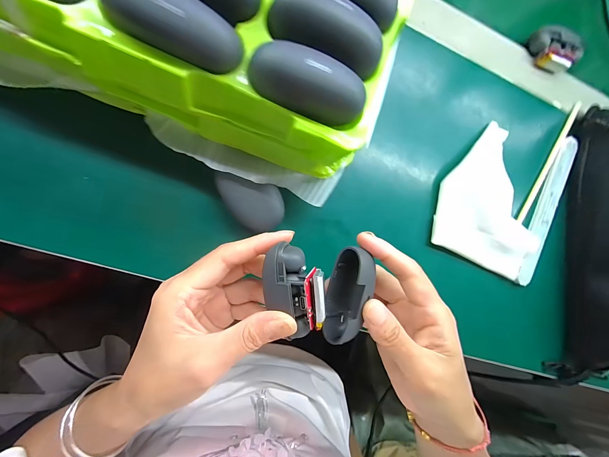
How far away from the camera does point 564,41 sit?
282mm

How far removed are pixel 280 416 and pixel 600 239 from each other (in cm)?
41.1

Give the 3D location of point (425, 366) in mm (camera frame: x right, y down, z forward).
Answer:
(78, 88, 173)

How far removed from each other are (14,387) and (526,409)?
6.379 feet

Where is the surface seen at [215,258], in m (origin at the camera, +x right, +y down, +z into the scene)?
(-0.057, 0.019, 0.172)

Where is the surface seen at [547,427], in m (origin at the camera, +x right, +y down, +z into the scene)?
(1.112, 0.908, 1.227)

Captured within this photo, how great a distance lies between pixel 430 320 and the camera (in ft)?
0.620

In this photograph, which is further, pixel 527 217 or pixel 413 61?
pixel 527 217

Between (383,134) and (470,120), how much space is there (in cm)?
10.3

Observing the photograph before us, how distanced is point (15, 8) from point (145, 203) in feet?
0.426

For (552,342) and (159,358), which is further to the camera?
(552,342)

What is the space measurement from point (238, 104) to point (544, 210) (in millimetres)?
345

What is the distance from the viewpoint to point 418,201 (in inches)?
10.71

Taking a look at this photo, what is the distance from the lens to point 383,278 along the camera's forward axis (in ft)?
0.701

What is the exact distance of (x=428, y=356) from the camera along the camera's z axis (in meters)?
0.180

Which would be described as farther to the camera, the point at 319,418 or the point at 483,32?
the point at 319,418

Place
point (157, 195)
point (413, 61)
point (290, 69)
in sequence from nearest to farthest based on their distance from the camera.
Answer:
point (290, 69) → point (157, 195) → point (413, 61)

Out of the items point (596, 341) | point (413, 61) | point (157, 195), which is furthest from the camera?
point (596, 341)

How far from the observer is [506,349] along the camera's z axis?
0.334 metres

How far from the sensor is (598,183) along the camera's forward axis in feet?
0.942

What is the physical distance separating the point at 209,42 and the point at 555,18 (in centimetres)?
55.7

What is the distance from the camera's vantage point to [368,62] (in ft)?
0.526

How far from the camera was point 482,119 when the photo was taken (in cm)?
28.6
